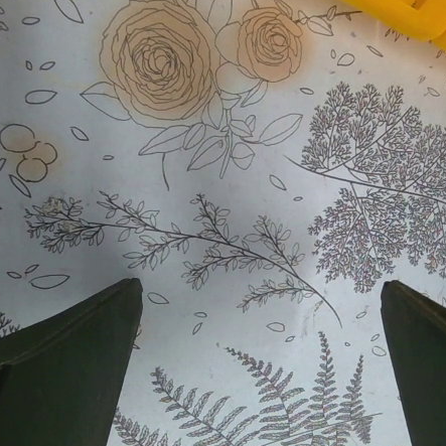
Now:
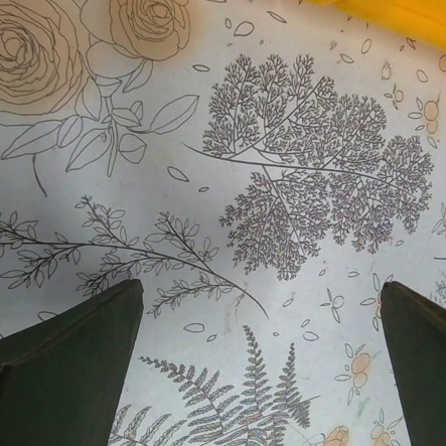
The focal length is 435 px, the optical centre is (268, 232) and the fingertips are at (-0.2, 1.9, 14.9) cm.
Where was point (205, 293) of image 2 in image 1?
[289, 295]
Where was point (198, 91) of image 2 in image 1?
[302, 110]
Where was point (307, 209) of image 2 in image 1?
[386, 228]
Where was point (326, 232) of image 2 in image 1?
[402, 251]
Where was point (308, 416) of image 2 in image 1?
[369, 432]
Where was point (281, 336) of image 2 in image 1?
[352, 347]
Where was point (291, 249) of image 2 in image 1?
[369, 263]
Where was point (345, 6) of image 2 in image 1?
[441, 42]
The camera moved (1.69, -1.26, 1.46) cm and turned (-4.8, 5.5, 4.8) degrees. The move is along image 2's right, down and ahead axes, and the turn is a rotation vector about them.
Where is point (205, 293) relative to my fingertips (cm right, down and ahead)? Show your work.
Same point in image 1: (289, 295)
Lens distortion: small
With the camera's turn undone = (289, 295) rotated by (4.8, -5.5, -4.8) degrees = (251, 258)
Parallax in x = 251 - 205 = 46 px
Pixels from centre = 251 - 268 = -17 px
Depth = (focal length * move right - pixels from centre * move ahead) / parallax = (435 * 1.69 - (-17) * 1.46) / 46 = (735.15 - (-24.82)) / 46 = 759.97 / 46 = 16.5 cm
Right of the camera = (x - centre x) * depth / focal length = (205 - 268) * 16.5 / 435 = -2.4 cm
Down from the camera = (y - centre y) * depth / focal length = (293 - 232) * 16.5 / 435 = 2.3 cm
From the fingertips = (right, down, depth) - fingertips = (-2.4, 2.3, 16.5) - (-0.2, 1.9, 14.9) = (-2.2, 0.4, 1.6) cm
Between the fingers? maybe
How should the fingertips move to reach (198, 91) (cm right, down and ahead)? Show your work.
Same point in image 1: (302, 110)
Lens distortion: small
With the camera's turn undone = (302, 110) rotated by (4.8, -5.5, -4.8) degrees = (248, 69)
Parallax in x = 248 - 198 = 50 px
Pixels from centre = 248 - 268 = -20 px
Depth = (focal length * move right - pixels from centre * move ahead) / parallax = (435 * 1.69 - (-20) * 1.46) / 50 = (735.15 - (-29.2)) / 50 = 764.35 / 50 = 15.3 cm
Right of the camera = (x - centre x) * depth / focal length = (198 - 268) * 15.3 / 435 = -2.5 cm
Down from the camera = (y - centre y) * depth / focal length = (91 - 232) * 15.3 / 435 = -5.0 cm
From the fingertips = (right, down, depth) - fingertips = (-2.5, -5.0, 15.3) - (-0.2, 1.9, 14.9) = (-2.3, -6.9, 0.4) cm
Between the fingers? no
